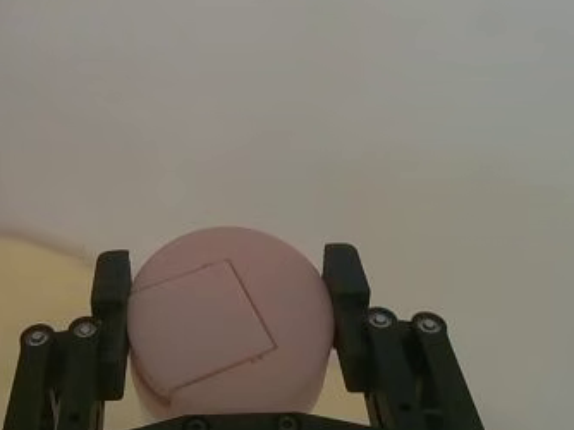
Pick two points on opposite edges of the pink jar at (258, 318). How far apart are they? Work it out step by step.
Actual span ~ 4.7 cm
Opposite edges: (127, 325), (332, 315)
Span in the image = sqrt((332 - 127)**2 + (325 - 315)**2) = 205 px
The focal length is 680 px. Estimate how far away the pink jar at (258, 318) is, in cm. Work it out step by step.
Distance = focal length * actual span / span in the image = 680 * 4.7 / 205 = 15.6 cm
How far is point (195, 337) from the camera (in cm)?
15.4
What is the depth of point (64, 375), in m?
0.141
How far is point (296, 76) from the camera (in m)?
0.308
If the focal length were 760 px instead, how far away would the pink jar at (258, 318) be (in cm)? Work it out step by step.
Distance = focal length * actual span / span in the image = 760 * 4.7 / 205 = 17.4 cm
